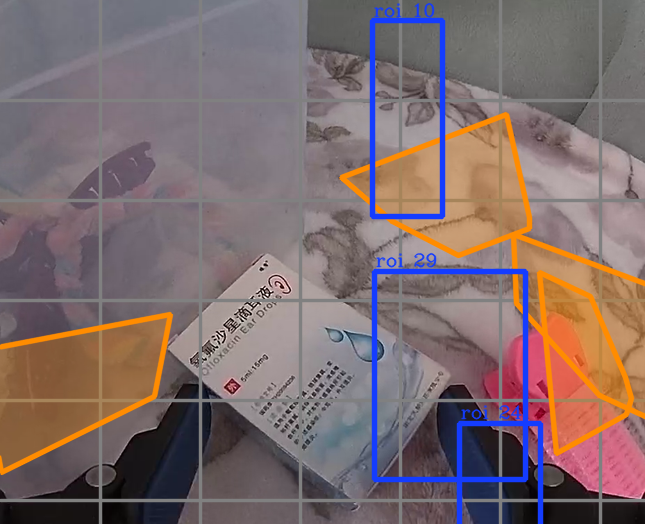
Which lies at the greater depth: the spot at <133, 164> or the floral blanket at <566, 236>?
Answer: The floral blanket at <566, 236>
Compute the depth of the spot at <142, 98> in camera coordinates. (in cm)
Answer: Around 7.1 centimeters
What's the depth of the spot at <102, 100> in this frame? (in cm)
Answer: Around 6.3 centimeters
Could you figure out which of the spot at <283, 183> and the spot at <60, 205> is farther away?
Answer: The spot at <283, 183>
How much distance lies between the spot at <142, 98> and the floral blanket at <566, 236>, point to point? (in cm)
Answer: Around 17.8 centimeters
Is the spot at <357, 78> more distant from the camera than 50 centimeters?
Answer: Nope
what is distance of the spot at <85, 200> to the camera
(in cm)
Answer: Around 7.2 centimeters
